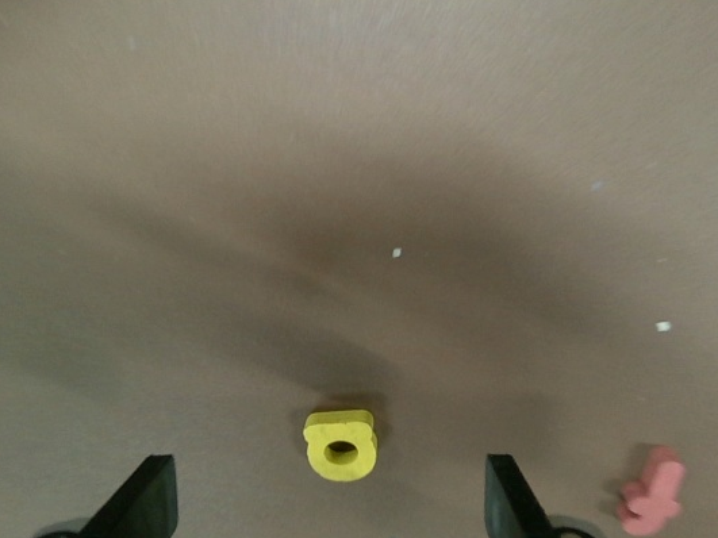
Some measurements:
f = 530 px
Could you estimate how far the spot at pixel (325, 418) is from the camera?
Approximately 18.2 cm
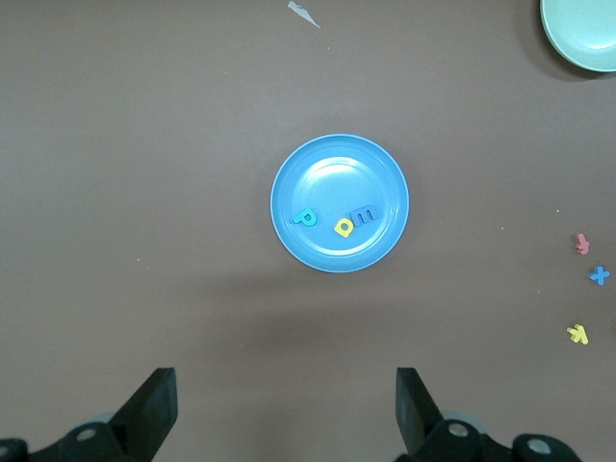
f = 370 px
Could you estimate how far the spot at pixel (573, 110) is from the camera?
Approximately 54.1 cm
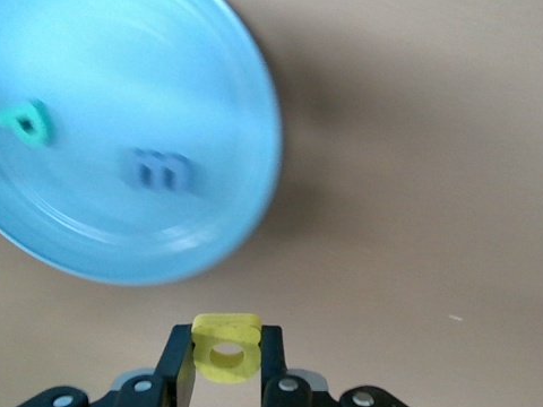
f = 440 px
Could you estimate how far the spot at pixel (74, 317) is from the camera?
Approximately 32.7 cm
